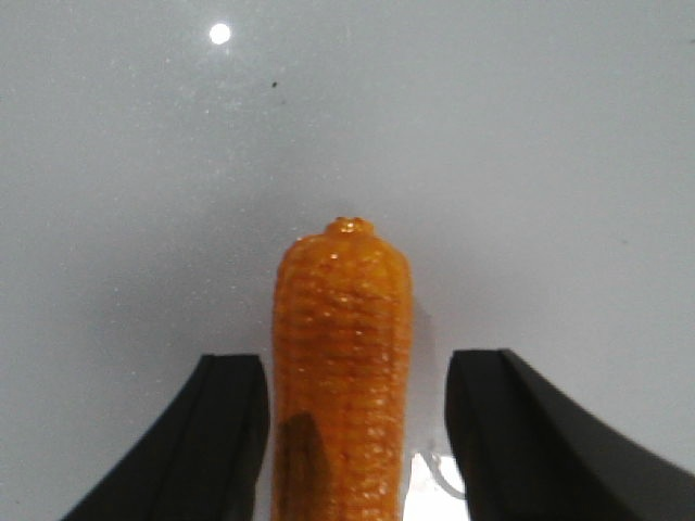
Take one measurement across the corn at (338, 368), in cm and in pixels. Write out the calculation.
Actual size ~ 3.9 cm
Opposite edges: (275, 368), (407, 369)
Size in the image = sqrt((407 - 275)**2 + (369 - 368)**2) = 132 px
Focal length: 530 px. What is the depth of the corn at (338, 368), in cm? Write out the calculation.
Distance from the camera = focal length * actual size / size in the image = 530 * 3.9 / 132 = 15.7 cm
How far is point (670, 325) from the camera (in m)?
0.196
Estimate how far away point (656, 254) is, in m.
0.199
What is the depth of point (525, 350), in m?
0.195
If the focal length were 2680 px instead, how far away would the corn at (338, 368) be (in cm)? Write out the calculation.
Distance from the camera = focal length * actual size / size in the image = 2680 * 3.9 / 132 = 79.2 cm
